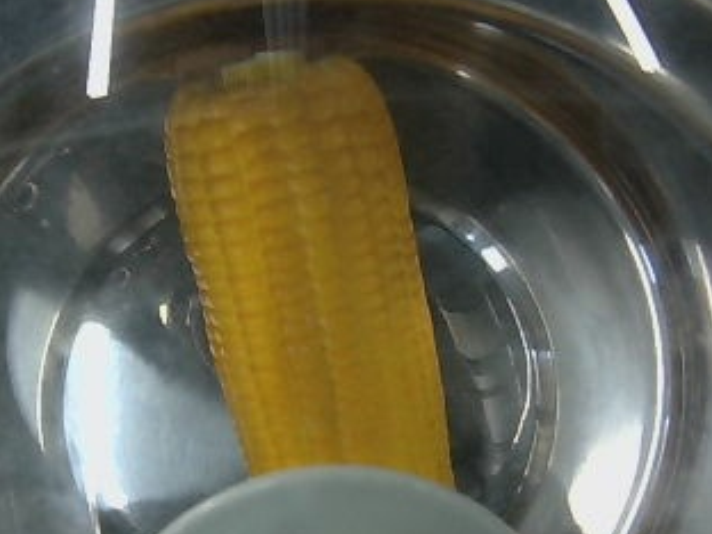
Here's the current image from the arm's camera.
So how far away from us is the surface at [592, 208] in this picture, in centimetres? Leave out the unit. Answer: 25.8
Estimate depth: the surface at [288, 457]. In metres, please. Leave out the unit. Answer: 0.224
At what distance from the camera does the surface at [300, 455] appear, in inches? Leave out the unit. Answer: 8.8
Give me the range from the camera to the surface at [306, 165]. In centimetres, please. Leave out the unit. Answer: 20.8
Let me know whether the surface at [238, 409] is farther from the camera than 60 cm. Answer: no
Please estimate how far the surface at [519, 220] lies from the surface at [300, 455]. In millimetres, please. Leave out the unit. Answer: 87
